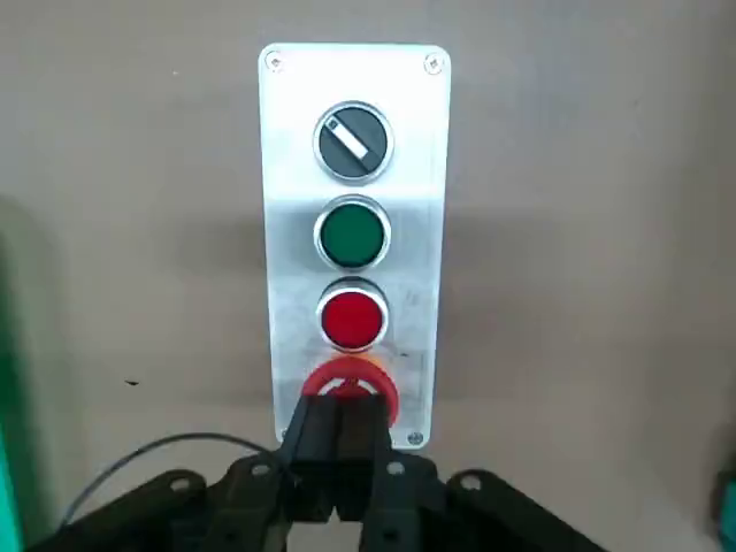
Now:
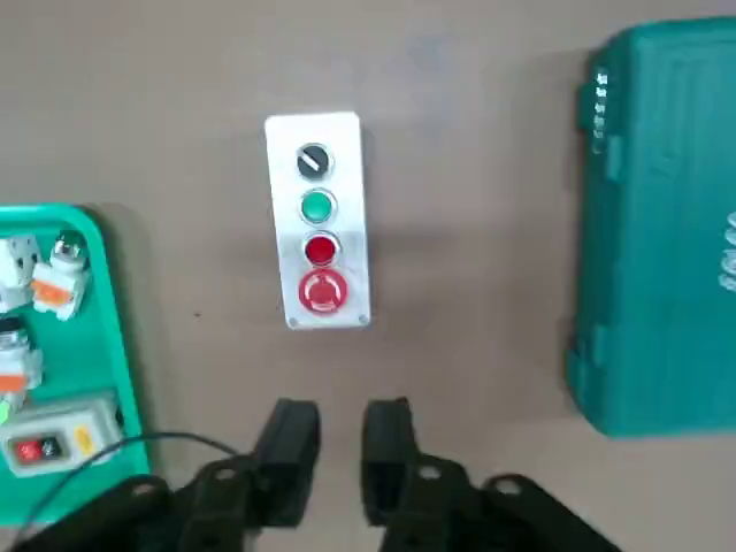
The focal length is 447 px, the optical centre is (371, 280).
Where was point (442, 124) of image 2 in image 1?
[572, 100]
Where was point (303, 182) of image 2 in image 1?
[327, 179]
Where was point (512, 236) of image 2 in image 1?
[661, 297]
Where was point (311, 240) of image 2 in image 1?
[335, 299]
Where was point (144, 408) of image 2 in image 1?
[40, 519]
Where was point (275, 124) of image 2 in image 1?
[284, 58]
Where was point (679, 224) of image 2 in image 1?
out of view
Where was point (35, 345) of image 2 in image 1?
out of view
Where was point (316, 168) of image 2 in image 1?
[360, 155]
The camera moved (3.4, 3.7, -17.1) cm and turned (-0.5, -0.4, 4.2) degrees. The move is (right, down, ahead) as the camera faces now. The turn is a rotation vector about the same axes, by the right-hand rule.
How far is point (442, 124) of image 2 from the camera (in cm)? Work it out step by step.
Same point in image 1: (572, 100)
Lens distortion: small
Corrected for the turn = (572, 100) rotated by (0.5, 0.4, -4.2) degrees = (563, 80)
Parallax in x = 563 - 442 = 121 px
Pixels from centre = 563 - 371 = 192 px
Depth = (focal length * move right - pixels from centre * move ahead) / parallax = (447 * 3.4 - 192 * (-17.1)) / 121 = (1519.8 - (-3283.2)) / 121 = 4803 / 121 = 39.7 cm
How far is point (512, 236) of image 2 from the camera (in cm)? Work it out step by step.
Same point in image 1: (661, 297)
Lens distortion: small
Corrected for the turn = (661, 297) rotated by (0.5, 0.4, -4.2) degrees = (666, 272)
Parallax in x = 666 - 512 = 154 px
Pixels from centre = 666 - 371 = 295 px
Depth = (focal length * move right - pixels from centre * move ahead) / parallax = (447 * 3.4 - 295 * (-17.1)) / 154 = (1519.8 - (-5044.5)) / 154 = 6564.3 / 154 = 42.6 cm
